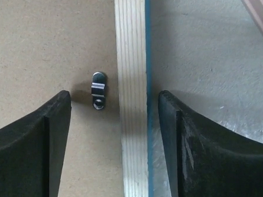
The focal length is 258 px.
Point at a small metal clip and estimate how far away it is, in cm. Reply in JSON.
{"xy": [98, 90], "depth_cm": 15.5}
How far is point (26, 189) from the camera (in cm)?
7.7
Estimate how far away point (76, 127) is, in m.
0.169
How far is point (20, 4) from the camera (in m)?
0.157
